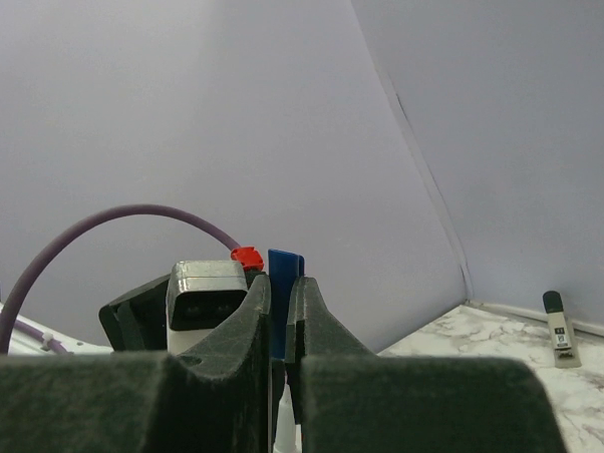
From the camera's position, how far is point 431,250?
0.905 metres

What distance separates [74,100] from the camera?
678 mm

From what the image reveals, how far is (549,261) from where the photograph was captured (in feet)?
2.245

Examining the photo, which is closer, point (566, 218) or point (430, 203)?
point (566, 218)

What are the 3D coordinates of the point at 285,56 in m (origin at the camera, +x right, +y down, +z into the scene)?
(-0.033, -0.341, 0.797)

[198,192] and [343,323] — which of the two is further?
[343,323]

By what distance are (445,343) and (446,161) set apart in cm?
37.0

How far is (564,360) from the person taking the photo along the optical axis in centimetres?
57.8

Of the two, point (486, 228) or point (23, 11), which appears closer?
point (23, 11)

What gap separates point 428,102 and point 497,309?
454 millimetres

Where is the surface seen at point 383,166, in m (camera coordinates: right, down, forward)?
(0.179, -0.130, 0.867)

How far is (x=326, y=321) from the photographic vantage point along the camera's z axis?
9.7 cm

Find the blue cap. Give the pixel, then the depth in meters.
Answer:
(284, 283), 0.134 meters

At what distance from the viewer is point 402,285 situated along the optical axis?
882 mm

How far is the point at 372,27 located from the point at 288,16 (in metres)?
0.192

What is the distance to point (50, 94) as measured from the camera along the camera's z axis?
667 millimetres

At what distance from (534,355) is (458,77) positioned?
0.494 meters

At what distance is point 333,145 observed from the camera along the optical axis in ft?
2.722
